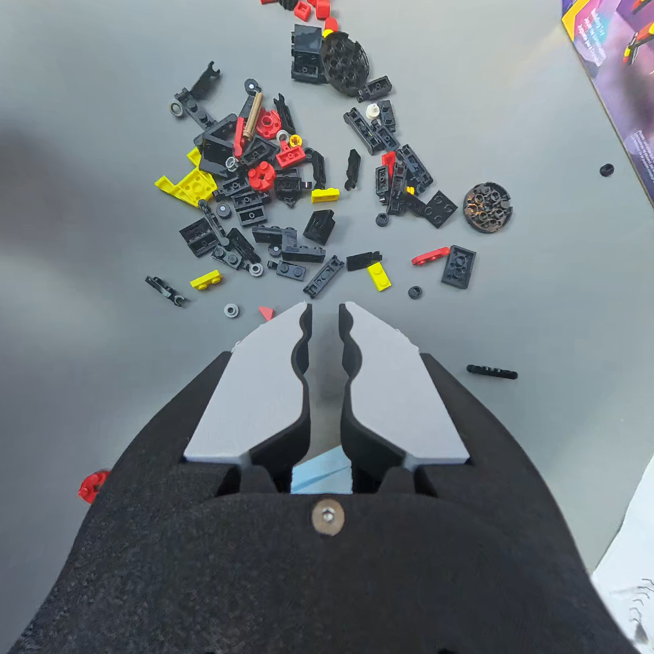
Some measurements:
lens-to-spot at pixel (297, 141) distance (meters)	0.165
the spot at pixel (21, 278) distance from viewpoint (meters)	0.146
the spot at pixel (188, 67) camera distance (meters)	0.161
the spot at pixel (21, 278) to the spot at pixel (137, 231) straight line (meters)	0.063
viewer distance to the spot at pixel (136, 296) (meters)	0.153
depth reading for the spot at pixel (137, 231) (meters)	0.154
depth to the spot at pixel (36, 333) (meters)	0.146
